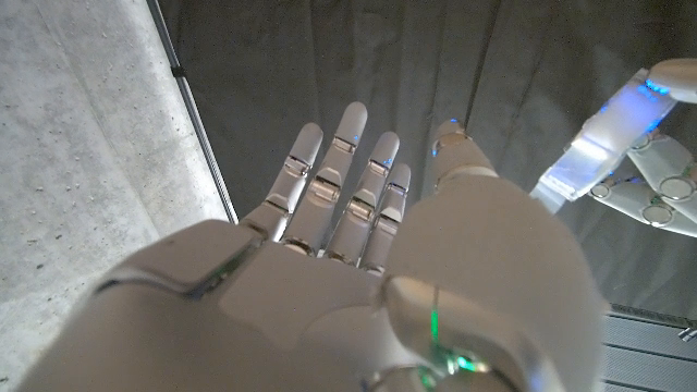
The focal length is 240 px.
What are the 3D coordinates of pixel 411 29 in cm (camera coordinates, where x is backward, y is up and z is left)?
(-51.6, 34.4, -12.4)

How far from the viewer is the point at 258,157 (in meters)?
0.755

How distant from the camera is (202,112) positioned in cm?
71.2

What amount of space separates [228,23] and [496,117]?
664 mm

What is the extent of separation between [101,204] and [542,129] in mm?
1037

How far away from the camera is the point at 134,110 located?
0.607 meters

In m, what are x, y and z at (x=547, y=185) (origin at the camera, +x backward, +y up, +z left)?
(-0.175, 0.013, -0.141)

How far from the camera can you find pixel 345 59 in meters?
0.565

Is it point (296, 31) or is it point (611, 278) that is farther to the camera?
point (611, 278)

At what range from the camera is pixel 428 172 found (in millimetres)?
671

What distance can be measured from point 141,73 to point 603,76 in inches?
41.52

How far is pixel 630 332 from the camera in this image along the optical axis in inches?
52.65

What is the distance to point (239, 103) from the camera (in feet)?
2.211

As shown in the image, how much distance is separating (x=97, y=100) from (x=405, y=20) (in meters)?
0.684

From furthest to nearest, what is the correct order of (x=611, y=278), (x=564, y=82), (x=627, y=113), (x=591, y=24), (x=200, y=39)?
(x=611, y=278), (x=200, y=39), (x=564, y=82), (x=591, y=24), (x=627, y=113)

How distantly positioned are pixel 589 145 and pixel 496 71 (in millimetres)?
465

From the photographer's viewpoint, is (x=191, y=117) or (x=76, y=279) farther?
(x=191, y=117)

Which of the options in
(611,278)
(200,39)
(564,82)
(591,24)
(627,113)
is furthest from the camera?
(611,278)

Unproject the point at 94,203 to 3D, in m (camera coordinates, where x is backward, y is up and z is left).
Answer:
(-0.544, 0.003, 0.581)

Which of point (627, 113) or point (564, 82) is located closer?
point (627, 113)

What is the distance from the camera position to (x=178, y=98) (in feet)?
2.304

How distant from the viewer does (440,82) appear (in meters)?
0.555

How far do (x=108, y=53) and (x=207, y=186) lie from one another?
1.397ft
